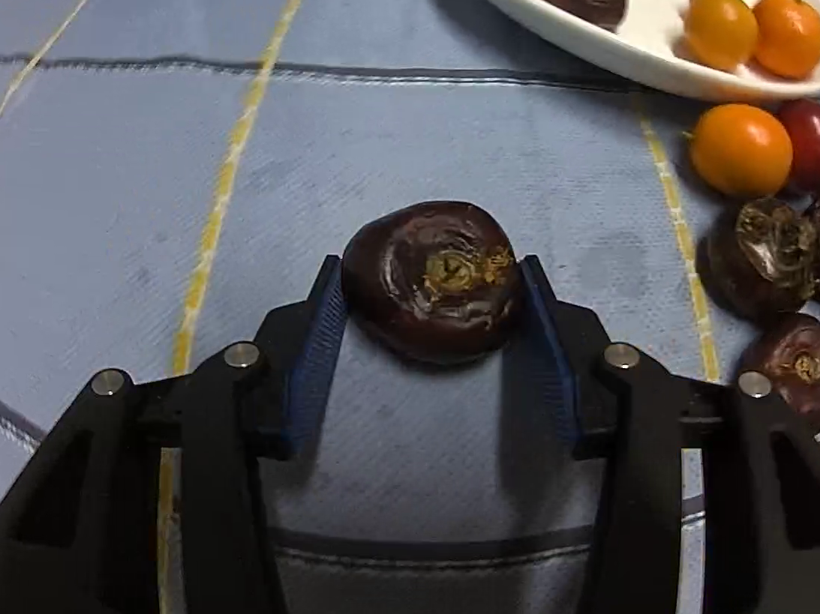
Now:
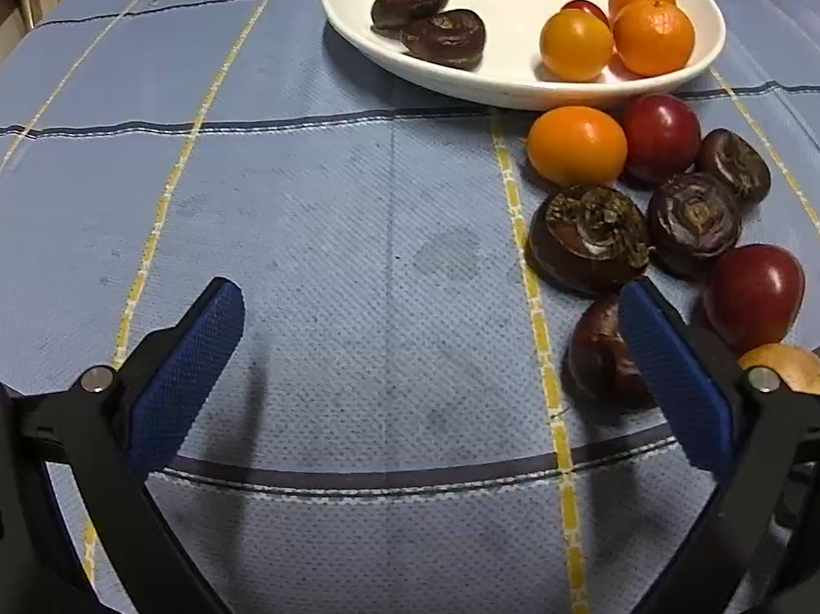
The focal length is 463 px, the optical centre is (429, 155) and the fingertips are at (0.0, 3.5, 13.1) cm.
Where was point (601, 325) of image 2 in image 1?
[780, 356]
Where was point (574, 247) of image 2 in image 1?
[762, 269]
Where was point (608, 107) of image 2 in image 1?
[771, 109]
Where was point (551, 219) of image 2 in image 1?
[741, 233]
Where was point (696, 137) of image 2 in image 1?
out of view
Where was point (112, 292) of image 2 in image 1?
[158, 293]
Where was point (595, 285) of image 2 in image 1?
[763, 310]
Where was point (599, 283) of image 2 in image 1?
[769, 308]
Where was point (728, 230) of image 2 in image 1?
out of view
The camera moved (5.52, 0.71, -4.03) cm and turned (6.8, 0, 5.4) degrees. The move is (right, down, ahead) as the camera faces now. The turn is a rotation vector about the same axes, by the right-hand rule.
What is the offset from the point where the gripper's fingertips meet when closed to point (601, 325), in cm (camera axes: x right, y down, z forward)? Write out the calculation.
In image 1: (780, 356)
Lens distortion: too large to triangulate
Estimated depth ≈ 12.8 cm
Right of the camera ≈ 5.2 cm
Down from the camera ≈ 5.2 cm
Offset = (right, down, depth) - fingertips = (5.2, 5.2, 12.8) - (0.0, 3.5, 13.1) = (5.2, 1.7, -0.3) cm
Between the fingers? no
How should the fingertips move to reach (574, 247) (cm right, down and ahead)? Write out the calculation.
In image 1: (762, 269)
Lens distortion: too large to triangulate
Estimated depth ≈ 14.4 cm
Right of the camera ≈ 4.7 cm
Down from the camera ≈ 3.0 cm
Offset = (right, down, depth) - fingertips = (4.7, 3.0, 14.4) - (0.0, 3.5, 13.1) = (4.7, -0.5, 1.3) cm
Between the fingers? maybe
